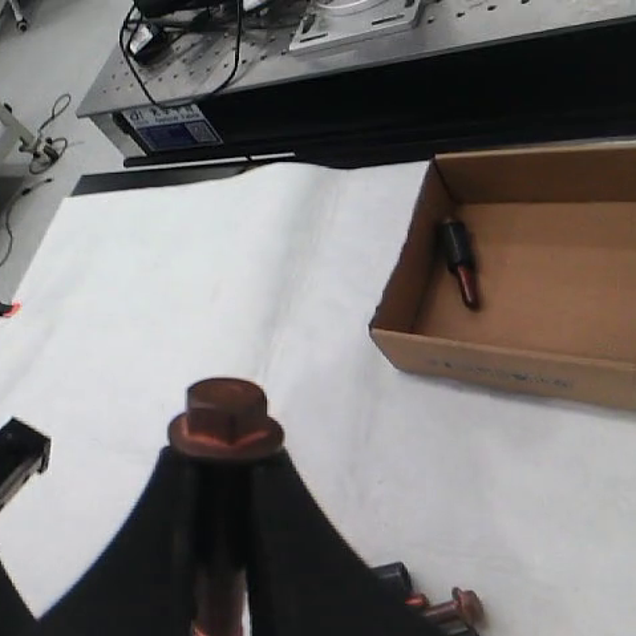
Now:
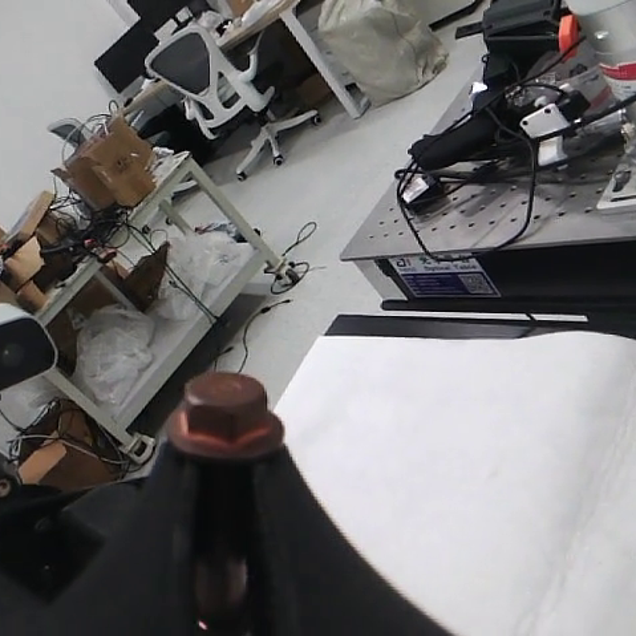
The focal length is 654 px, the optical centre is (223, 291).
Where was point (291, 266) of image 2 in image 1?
[48, 142]
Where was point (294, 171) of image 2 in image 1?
[40, 38]
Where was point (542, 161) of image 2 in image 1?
[246, 6]
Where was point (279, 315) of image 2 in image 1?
[42, 196]
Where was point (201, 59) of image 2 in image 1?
out of view
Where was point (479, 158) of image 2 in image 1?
[196, 6]
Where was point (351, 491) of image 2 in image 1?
[100, 333]
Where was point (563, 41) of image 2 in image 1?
out of view
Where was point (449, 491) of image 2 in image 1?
[182, 315]
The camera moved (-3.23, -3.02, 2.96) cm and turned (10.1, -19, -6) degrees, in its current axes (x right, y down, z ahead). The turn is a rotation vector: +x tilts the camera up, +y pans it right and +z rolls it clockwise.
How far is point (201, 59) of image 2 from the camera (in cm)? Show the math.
In image 1: out of view, so can't triangulate
Depth ~ 327.6 cm
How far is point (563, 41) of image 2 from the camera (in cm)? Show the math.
In image 1: out of view, so can't triangulate
Depth ~ 62.9 cm
